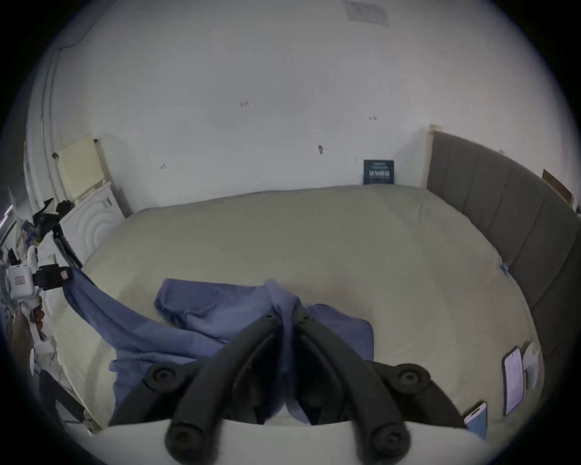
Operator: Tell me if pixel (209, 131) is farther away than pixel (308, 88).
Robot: Yes
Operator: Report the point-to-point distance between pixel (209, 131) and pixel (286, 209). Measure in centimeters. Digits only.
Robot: 61
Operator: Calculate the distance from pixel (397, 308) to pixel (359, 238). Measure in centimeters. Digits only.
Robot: 24
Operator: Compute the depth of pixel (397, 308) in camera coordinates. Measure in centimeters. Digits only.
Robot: 28
